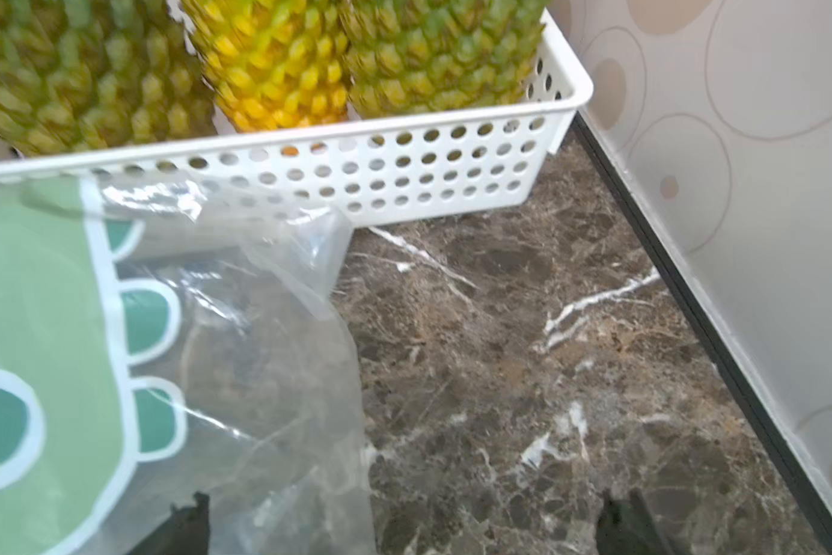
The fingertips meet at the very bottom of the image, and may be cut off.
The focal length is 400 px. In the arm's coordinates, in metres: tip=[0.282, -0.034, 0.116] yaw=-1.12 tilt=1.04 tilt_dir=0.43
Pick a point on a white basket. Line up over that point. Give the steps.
White basket: pixel (439, 163)
Going straight down, the gripper lands at: (394, 549)
Gap right in the picture ≈ 0.019 m
Gap up in the picture ≈ 0.172 m
Picture right, in the arm's axes = (cos(yaw), sin(yaw)) = (cos(-1.12), sin(-1.12)) = (0.436, -0.900)
Picture up, in the arm's axes = (-sin(yaw), cos(yaw)) = (0.900, 0.436)
Move = gap right · picture right + gap up · picture up = 0.019 · (0.436, -0.900) + 0.172 · (0.900, 0.436) = (0.163, 0.058) m
Goal = tip + move = (0.282, -0.034) + (0.163, 0.058) = (0.445, 0.024) m
Length of the move = √(0.163² + 0.058²) = 0.173 m
Lined up before the move (within 0.02 m)? 0.173 ≥ 0.02, so no
